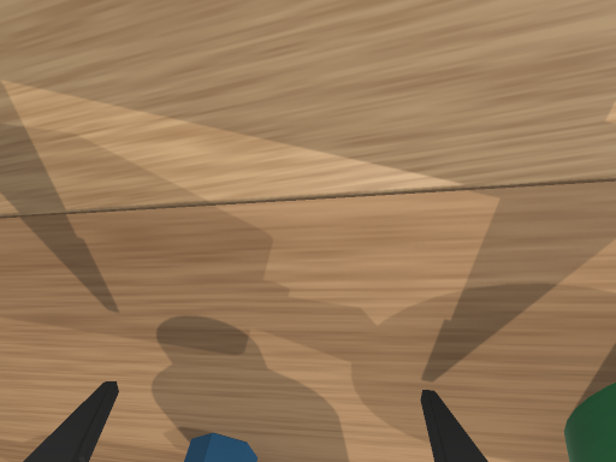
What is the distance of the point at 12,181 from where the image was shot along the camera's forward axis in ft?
0.390

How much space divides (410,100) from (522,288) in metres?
0.055

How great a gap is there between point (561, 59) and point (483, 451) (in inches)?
5.74

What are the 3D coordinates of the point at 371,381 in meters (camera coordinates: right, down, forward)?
(0.020, 0.047, 0.156)

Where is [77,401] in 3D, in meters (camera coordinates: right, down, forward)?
(-0.094, 0.070, 0.204)

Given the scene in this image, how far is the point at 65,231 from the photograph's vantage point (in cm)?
12.8

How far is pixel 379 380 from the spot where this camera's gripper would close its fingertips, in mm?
34

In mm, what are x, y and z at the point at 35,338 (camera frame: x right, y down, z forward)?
(-94, 37, 172)

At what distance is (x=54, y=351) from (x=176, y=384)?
4.4 cm

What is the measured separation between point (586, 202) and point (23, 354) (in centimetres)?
18.6

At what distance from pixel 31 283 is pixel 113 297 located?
0.025m

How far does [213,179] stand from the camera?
108 mm

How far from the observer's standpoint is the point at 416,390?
0.155 metres

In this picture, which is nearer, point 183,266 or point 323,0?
point 323,0

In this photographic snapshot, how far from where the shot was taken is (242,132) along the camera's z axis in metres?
0.098

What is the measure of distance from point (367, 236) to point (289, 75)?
0.133 ft

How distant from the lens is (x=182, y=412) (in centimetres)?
19.5

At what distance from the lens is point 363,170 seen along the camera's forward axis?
100mm

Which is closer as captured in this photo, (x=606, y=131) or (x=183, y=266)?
(x=606, y=131)

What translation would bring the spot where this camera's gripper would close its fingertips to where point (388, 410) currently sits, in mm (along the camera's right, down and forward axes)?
(38, 13, 18)

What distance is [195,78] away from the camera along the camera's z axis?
92mm

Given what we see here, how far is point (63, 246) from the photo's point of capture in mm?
132

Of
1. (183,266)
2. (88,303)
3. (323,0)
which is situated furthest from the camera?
(88,303)

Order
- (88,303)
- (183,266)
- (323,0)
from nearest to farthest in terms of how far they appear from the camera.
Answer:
(323,0), (183,266), (88,303)

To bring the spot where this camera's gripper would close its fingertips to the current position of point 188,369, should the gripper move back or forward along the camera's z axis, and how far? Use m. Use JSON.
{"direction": "forward", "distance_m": 0.021}

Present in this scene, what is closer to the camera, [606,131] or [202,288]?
[606,131]

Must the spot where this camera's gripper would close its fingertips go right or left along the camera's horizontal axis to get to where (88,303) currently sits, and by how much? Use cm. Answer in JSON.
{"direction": "left", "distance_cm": 5.5}
